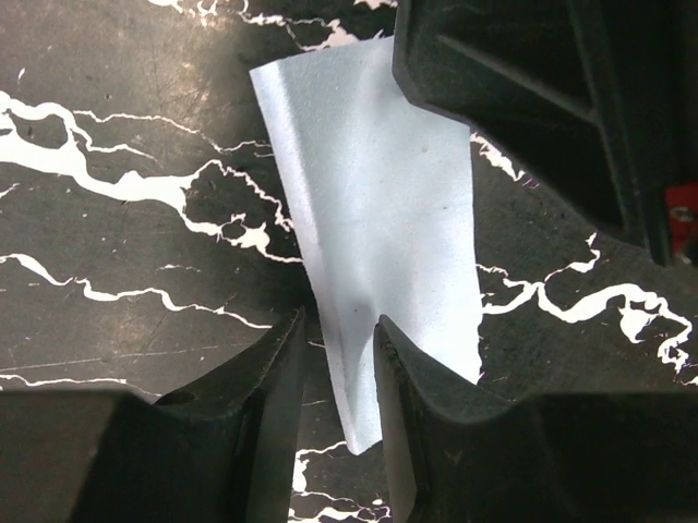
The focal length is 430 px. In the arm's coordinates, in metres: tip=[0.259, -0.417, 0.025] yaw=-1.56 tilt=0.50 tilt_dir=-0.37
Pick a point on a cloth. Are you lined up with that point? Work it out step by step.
Cloth: pixel (383, 218)
Spot straight below the gripper: (335, 316)
Error right in the image ~ 0.016 m
Error up in the image ~ 0.034 m
Image right, in the arm's axes = (cos(yaw), sin(yaw)) = (cos(-1.56), sin(-1.56)) = (0.011, -1.000)
Image up, in the arm's axes = (-sin(yaw), cos(yaw)) = (1.000, 0.011)
Move = error right * image right + error up * image up = 0.016 * (0.011, -1.000) + 0.034 * (1.000, 0.011) = (0.034, -0.016) m
Target = tip + move = (0.259, -0.417) + (0.034, -0.016) = (0.293, -0.433) m
Length of the move = sqrt(0.034**2 + (-0.016)**2) = 0.038 m
Lined up (within 0.02 m)? 0.038 >= 0.02, so no
